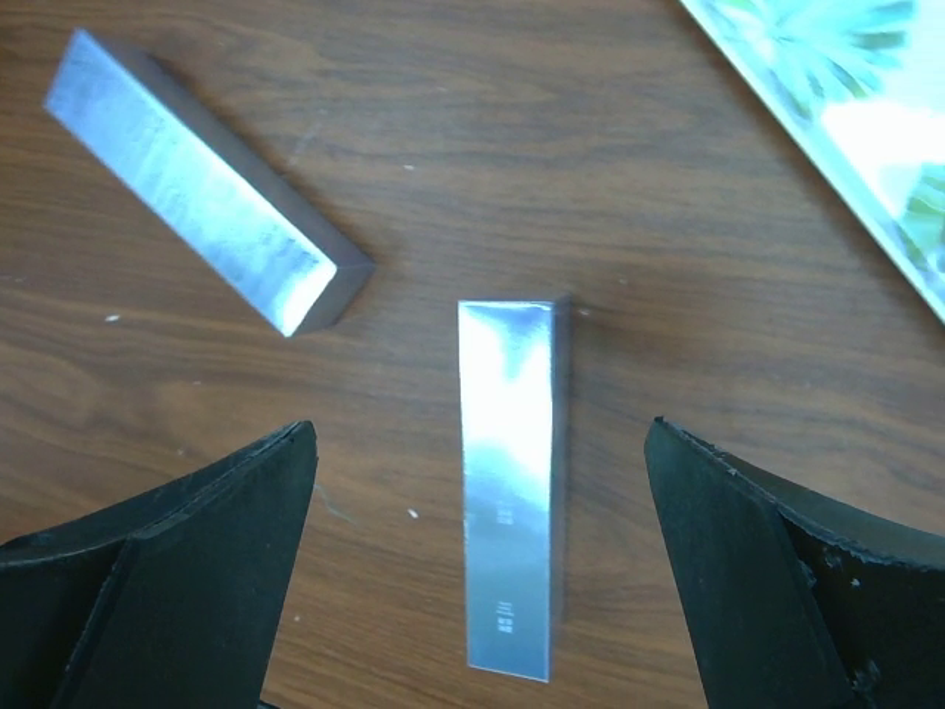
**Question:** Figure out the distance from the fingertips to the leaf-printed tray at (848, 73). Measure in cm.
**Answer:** 19.4 cm

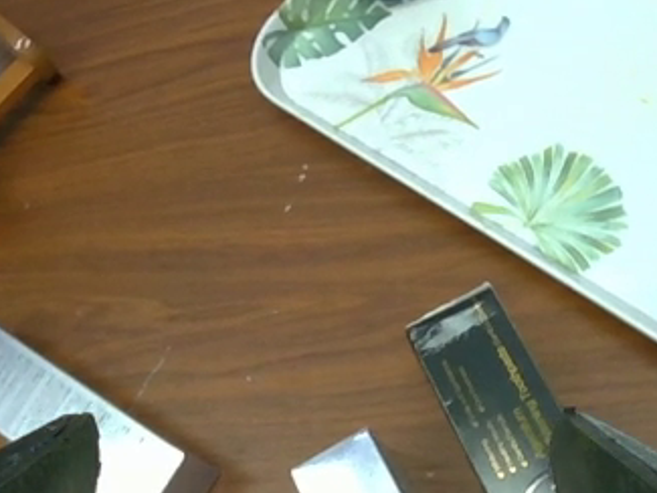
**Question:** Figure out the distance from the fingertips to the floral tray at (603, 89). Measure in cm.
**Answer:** 31.3 cm

